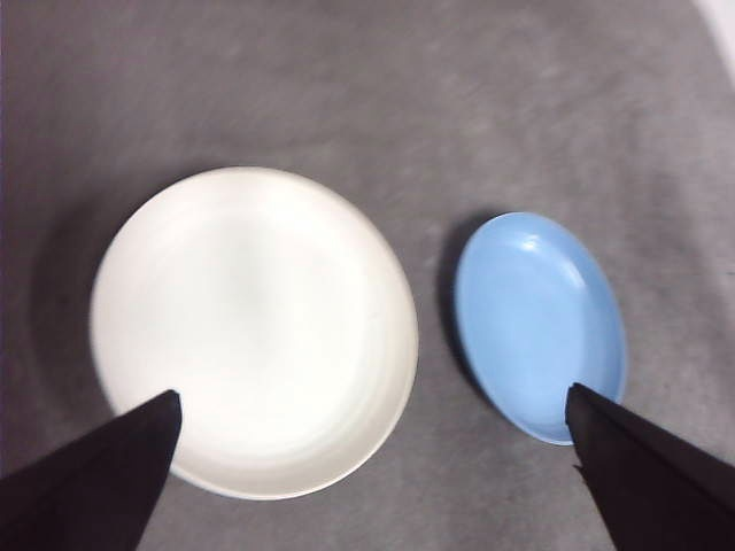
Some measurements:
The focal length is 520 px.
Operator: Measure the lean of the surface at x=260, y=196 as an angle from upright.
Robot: roughly 37 degrees
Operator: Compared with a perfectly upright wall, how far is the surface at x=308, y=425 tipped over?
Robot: roughly 82 degrees
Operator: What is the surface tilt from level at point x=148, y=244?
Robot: roughly 49 degrees
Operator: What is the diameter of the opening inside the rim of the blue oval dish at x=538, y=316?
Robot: roughly 19 centimeters
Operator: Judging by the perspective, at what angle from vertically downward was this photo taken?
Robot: roughly 35 degrees
